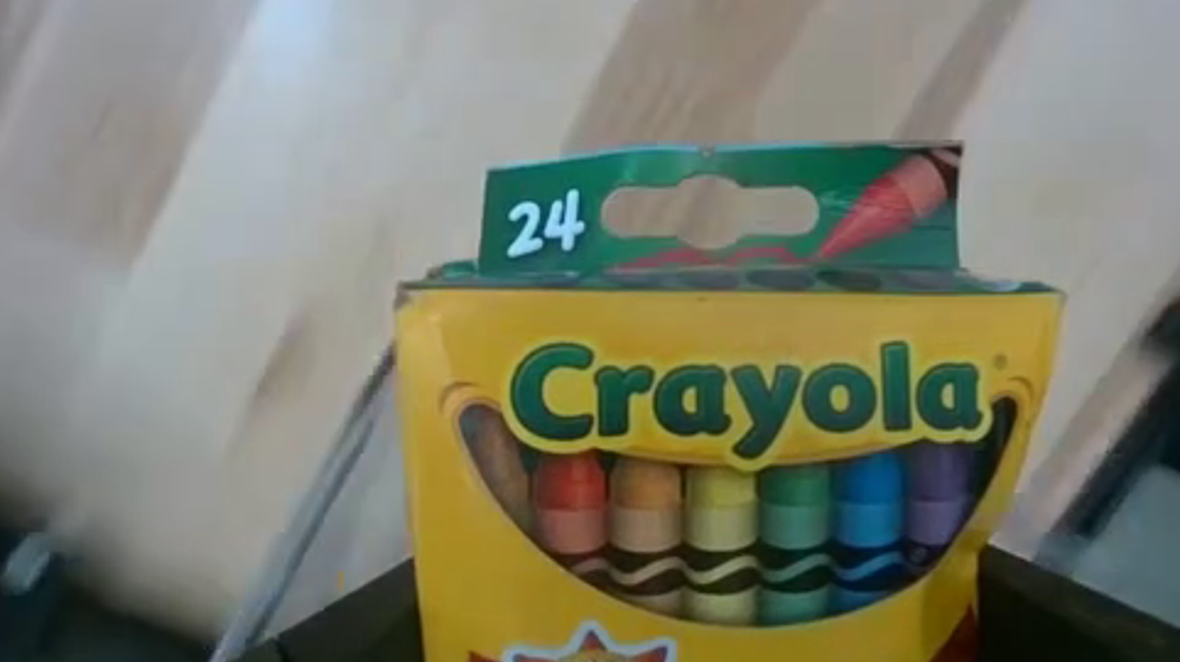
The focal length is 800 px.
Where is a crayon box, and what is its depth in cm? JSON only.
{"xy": [717, 425], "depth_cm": 7.9}
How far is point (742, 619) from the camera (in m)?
0.082
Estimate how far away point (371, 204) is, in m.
0.234
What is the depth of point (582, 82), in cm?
23.3
